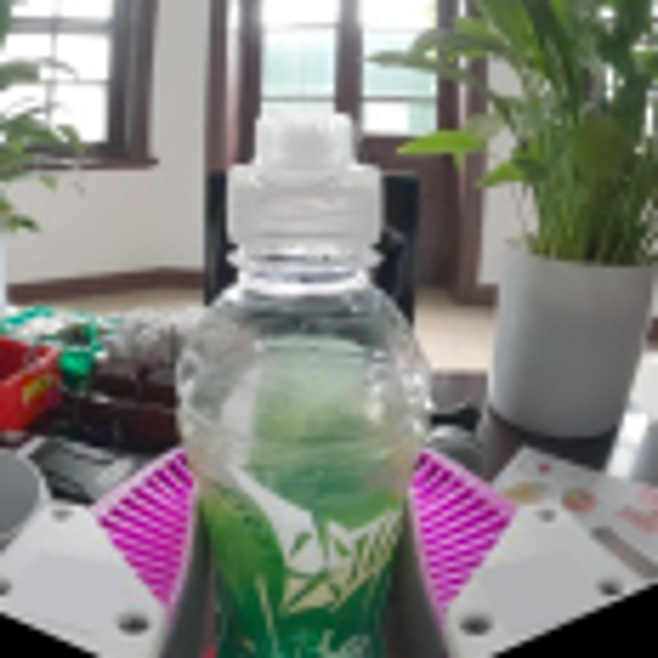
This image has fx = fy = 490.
The surface at [541, 462] — depth? (Unit: inches) -> 14.6 inches
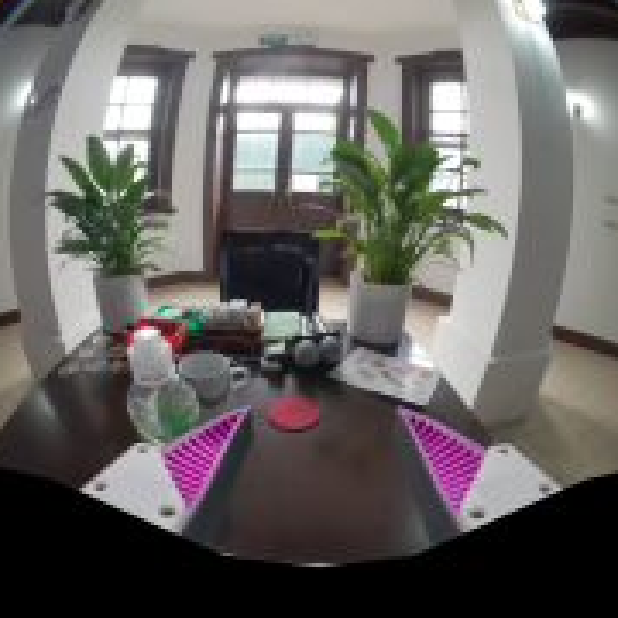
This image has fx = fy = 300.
The red coaster at [293, 417] — depth? (Unit: inches) -> 18.7 inches
